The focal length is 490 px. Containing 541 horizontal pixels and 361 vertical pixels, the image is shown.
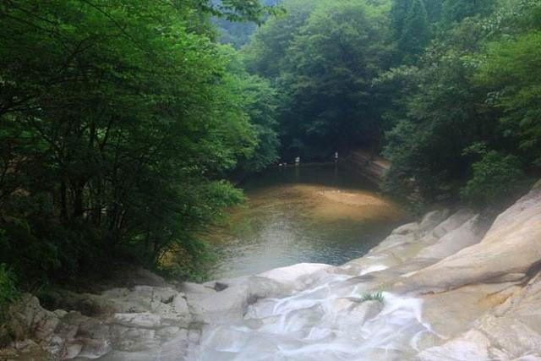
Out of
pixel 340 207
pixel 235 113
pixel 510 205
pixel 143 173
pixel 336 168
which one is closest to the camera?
pixel 143 173

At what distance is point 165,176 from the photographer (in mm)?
10625

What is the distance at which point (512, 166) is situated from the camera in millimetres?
15195

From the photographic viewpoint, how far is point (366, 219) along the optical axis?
2322cm

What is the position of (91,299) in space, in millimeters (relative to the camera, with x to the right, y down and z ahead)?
(-3079, 2053, 8430)

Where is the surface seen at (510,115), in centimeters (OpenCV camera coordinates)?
(779, -212, 1591)

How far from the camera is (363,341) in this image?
25.7 feet

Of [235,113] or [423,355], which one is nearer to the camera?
[423,355]

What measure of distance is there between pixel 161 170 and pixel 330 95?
1254 inches

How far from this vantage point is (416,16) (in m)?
35.3

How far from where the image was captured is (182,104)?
9.32m

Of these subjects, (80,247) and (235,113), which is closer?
(80,247)

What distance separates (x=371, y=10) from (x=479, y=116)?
2589 cm

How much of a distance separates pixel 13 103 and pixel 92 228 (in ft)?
14.2

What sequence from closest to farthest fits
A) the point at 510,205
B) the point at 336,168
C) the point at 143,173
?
the point at 143,173
the point at 510,205
the point at 336,168

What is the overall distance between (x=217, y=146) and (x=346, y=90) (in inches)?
1229

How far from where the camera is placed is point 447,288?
29.5 ft

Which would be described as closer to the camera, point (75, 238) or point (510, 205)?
point (75, 238)

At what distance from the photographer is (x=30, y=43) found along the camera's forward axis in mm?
6230

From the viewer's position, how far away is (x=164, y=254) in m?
13.4

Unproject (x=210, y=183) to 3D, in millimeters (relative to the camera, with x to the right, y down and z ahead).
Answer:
(-1485, 84, 12195)

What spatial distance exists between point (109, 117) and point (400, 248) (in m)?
10.7

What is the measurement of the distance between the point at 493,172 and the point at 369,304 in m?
8.63
